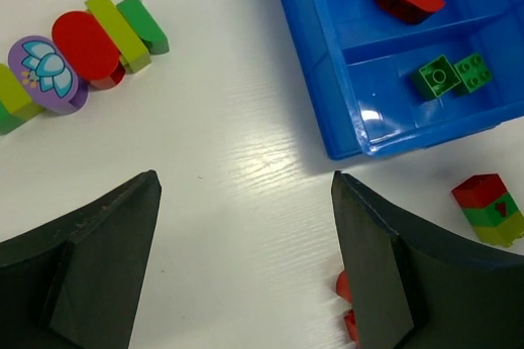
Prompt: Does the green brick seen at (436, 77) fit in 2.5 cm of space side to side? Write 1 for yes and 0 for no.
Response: 0

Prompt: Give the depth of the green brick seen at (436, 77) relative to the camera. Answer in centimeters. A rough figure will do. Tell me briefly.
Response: The green brick seen at (436, 77) appears at a camera distance of 38 cm.

